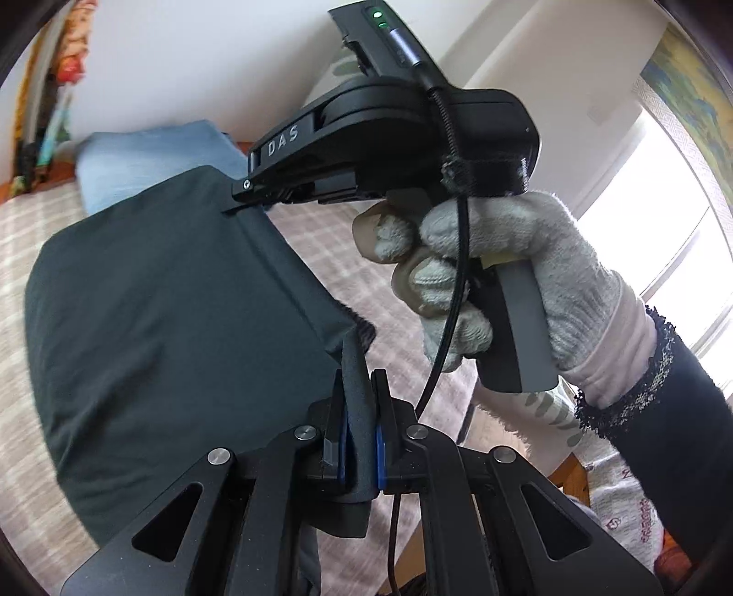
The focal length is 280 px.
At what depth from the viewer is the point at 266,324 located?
15.2 centimetres

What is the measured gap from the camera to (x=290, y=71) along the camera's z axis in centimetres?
40.5

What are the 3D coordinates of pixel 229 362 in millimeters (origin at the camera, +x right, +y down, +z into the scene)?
(-70, 30, 135)

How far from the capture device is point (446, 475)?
52 millimetres

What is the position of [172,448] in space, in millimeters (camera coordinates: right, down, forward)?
(-93, 70, 102)

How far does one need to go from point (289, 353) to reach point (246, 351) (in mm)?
24

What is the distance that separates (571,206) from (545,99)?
0.473 meters

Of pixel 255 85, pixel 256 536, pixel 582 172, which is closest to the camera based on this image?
pixel 256 536

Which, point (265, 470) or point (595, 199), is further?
point (595, 199)

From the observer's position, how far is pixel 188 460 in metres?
0.102

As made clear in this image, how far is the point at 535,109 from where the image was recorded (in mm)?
769

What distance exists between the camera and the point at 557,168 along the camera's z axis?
86.7cm

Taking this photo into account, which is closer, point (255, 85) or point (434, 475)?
point (434, 475)

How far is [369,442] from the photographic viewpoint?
0.244ft

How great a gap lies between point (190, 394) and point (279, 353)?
55 millimetres

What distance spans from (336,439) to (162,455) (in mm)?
102

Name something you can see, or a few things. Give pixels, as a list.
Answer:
- pants (174, 321)

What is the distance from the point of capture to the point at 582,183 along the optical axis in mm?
854
